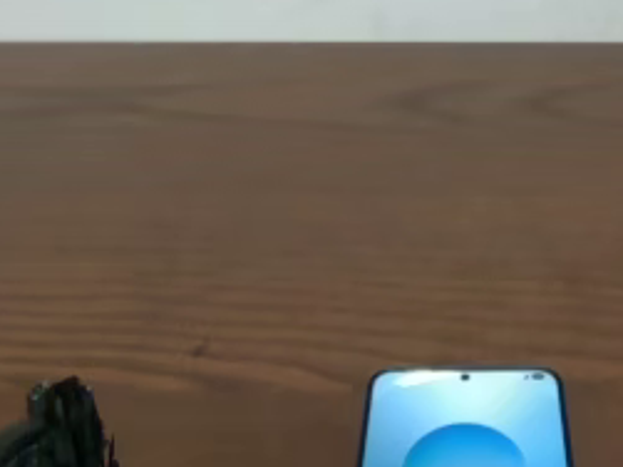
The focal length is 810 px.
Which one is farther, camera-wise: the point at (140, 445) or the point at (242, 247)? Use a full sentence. Checking the point at (140, 445) against the point at (242, 247), the farther from the camera turns out to be the point at (242, 247).
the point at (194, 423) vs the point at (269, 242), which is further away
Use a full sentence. Comparing the point at (269, 242) and the point at (194, 423), the more distant object is the point at (269, 242).
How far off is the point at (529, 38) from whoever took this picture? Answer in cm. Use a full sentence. The camera sees the point at (529, 38) at a depth of 59.1 centimeters.
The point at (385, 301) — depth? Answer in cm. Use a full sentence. The z-distance from the camera to the point at (385, 301) is 37.4 centimeters.
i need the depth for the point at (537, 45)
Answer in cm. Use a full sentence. The photo places the point at (537, 45) at a depth of 58.5 centimeters.
